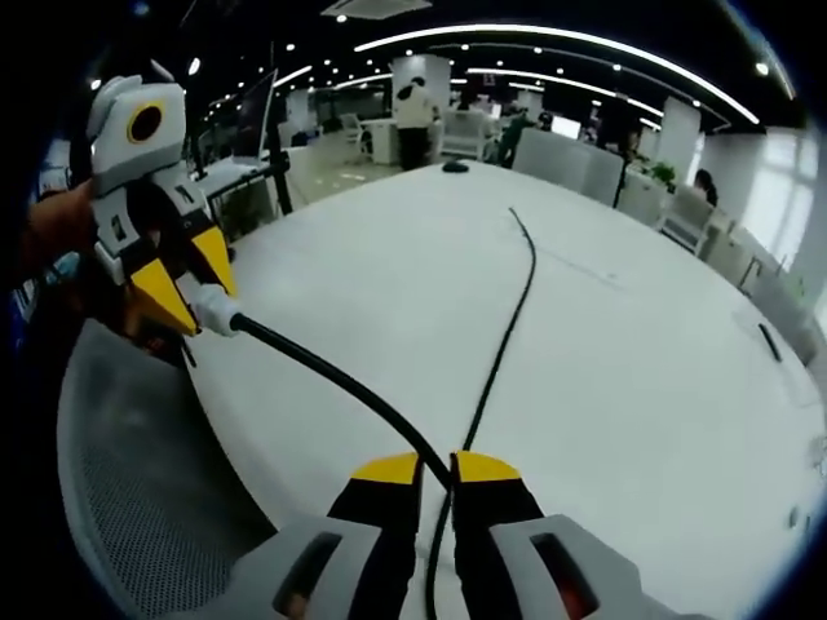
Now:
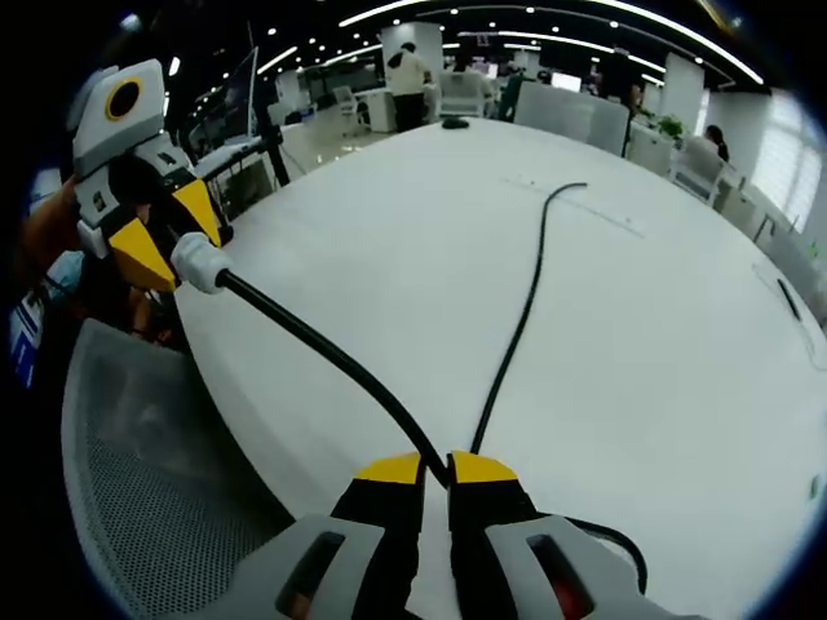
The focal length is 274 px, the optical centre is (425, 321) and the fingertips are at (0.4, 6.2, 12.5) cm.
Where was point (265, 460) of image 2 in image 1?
[252, 475]
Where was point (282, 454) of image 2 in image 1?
[268, 470]
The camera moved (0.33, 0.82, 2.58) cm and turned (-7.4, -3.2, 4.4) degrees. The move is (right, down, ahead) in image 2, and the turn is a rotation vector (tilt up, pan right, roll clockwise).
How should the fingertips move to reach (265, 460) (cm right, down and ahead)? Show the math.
Match in image 1: (252, 475)
Lens distortion: too large to triangulate
Depth by eye: about 18.5 cm
Right of the camera: about -13.9 cm
Down from the camera: about 12.1 cm
From the fingertips = (right, down, depth) - fingertips = (-13.9, 12.1, 18.5) - (0.4, 6.2, 12.5) = (-14.3, 5.9, 6.0) cm
Between the fingers? no
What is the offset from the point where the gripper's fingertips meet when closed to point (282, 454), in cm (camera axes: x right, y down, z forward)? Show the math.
Match in image 1: (268, 470)
Lens distortion: too large to triangulate
Depth by eye: about 19.0 cm
Right of the camera: about -12.2 cm
Down from the camera: about 11.3 cm
From the fingertips = (right, down, depth) - fingertips = (-12.2, 11.3, 19.0) - (0.4, 6.2, 12.5) = (-12.6, 5.1, 6.5) cm
Between the fingers? no
